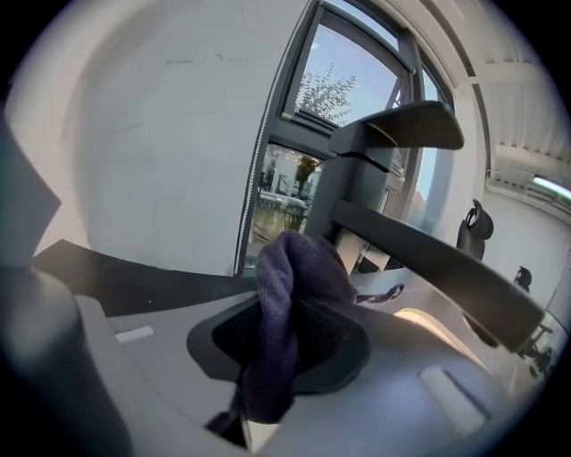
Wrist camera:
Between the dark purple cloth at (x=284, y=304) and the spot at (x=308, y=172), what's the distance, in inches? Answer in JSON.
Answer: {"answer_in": 23.6}
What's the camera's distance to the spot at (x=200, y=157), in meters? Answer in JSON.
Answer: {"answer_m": 0.131}
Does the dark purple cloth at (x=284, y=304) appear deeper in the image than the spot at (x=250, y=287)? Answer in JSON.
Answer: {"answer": false}
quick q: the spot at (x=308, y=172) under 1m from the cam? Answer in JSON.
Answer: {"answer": true}
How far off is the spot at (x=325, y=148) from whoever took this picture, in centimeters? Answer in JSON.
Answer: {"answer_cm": 43.7}
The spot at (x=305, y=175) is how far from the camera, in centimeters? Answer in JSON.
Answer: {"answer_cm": 59.8}
